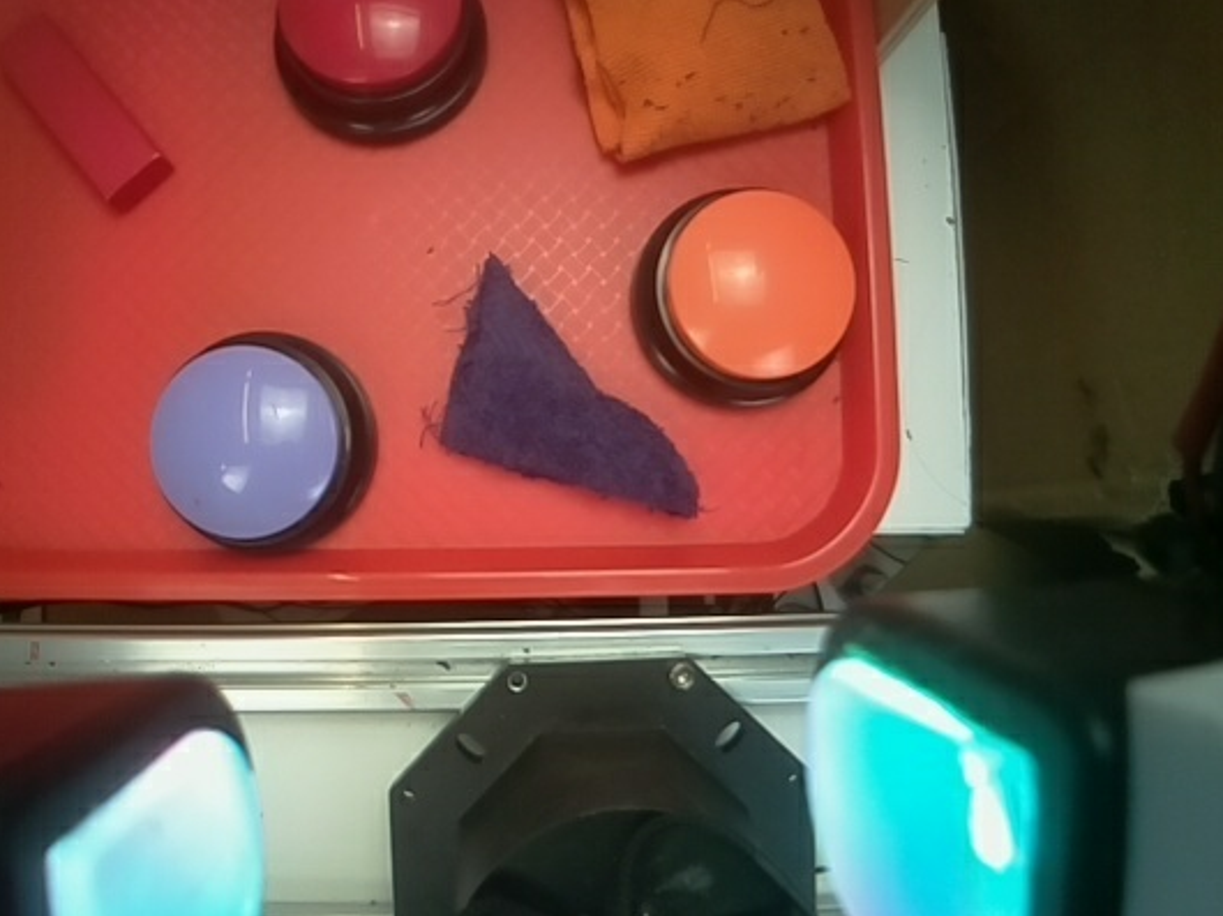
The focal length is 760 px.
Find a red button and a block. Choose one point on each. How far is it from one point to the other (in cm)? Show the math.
Red button: pixel (381, 24), depth: about 27.3 cm
Block: pixel (81, 109), depth: about 29.4 cm
Difference in the image plane: about 12.8 cm
Depth difference = 29.4 - 27.3 = 2.1 cm
Distance = sqrt(difference in the image plane^2 + depth difference^2) = sqrt(12.8^2 + 2.1^2) = 13.0 cm
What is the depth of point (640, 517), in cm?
30.1
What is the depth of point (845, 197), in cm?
31.0
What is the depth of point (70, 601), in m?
0.295
